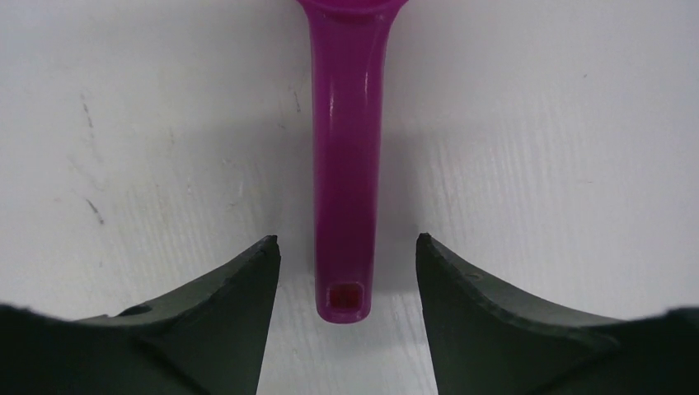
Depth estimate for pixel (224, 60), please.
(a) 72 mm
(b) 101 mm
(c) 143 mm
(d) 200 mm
c
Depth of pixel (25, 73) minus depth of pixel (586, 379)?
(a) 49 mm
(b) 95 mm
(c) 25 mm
b
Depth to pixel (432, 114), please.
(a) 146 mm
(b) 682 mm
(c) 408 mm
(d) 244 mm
a
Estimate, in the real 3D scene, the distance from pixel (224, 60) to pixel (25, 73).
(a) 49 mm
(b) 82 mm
b
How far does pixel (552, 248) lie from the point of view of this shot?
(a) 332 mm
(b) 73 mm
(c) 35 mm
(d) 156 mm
d
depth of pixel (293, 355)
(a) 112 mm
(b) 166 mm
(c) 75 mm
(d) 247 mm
b
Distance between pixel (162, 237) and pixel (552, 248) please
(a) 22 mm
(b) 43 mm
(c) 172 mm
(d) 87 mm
c
